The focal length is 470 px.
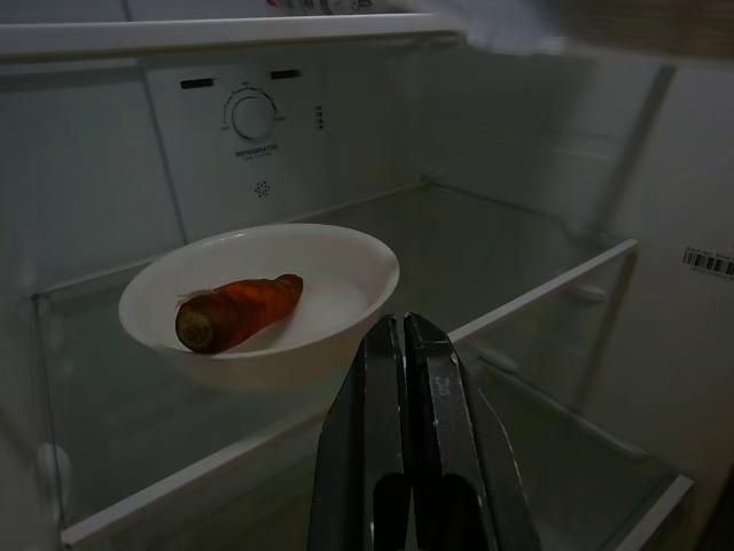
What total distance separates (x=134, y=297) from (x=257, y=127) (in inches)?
9.98

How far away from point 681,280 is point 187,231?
44.7 centimetres

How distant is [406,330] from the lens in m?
0.100

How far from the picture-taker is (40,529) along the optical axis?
0.173 metres

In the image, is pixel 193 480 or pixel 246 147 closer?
pixel 193 480

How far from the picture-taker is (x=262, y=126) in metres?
0.462

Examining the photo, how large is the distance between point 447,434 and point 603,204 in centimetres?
41.0

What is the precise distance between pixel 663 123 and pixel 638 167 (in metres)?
0.038

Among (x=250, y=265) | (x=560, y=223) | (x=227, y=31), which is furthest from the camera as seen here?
(x=560, y=223)

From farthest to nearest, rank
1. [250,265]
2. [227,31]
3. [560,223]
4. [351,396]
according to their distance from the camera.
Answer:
1. [560,223]
2. [250,265]
3. [227,31]
4. [351,396]

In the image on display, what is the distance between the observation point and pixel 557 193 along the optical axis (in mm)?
451

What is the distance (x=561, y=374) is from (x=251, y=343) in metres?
0.376

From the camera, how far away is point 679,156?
0.364m

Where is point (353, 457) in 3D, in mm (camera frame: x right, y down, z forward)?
(-3, 28, 69)

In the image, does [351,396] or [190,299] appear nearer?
[351,396]

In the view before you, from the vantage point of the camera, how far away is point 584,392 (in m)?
0.489

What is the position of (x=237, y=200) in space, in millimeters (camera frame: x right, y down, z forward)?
(-136, -70, 475)

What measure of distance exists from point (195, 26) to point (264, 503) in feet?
1.438

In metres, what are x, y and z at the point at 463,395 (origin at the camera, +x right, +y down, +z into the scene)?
(0.015, 0.021, 0.077)

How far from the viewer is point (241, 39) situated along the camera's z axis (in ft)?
0.565

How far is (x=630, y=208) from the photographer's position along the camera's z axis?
0.403 metres

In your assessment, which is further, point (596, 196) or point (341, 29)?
point (596, 196)

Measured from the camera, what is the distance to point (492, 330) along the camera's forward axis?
312 mm
